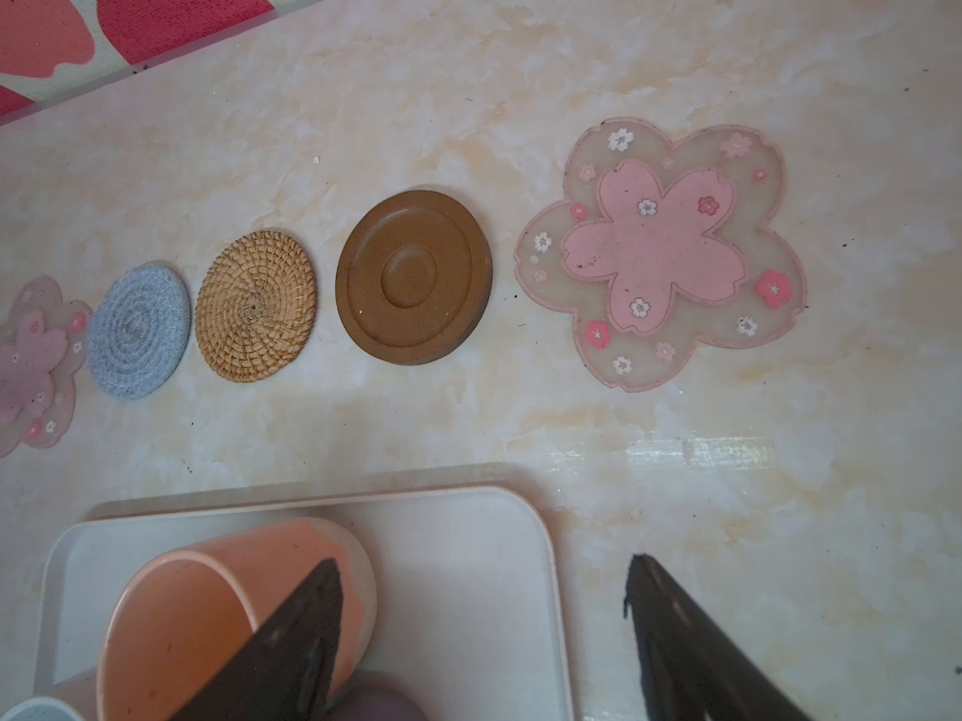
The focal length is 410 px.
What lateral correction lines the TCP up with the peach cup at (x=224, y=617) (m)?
left: 0.137
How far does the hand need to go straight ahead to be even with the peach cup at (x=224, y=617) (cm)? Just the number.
7.2
